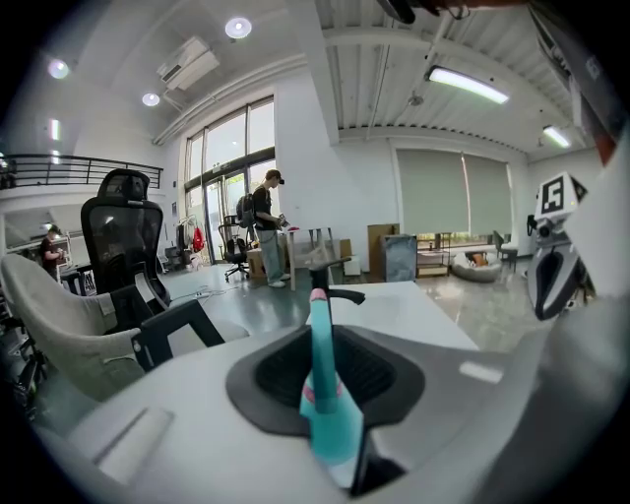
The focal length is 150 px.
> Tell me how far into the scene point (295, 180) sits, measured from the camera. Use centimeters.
Point (295, 180) appears at a camera distance of 281.3 centimeters.
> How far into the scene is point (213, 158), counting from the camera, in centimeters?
The camera is separated from point (213, 158) by 336.5 centimeters.
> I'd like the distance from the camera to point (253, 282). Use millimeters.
Looking through the camera, point (253, 282) is about 2312 millimeters away.
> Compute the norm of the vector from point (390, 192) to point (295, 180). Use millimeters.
The distance of point (390, 192) from point (295, 180) is about 1881 millimeters.
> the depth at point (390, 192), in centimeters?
Measured from the camera, point (390, 192) is 260.9 centimeters away.
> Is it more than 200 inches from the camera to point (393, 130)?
No
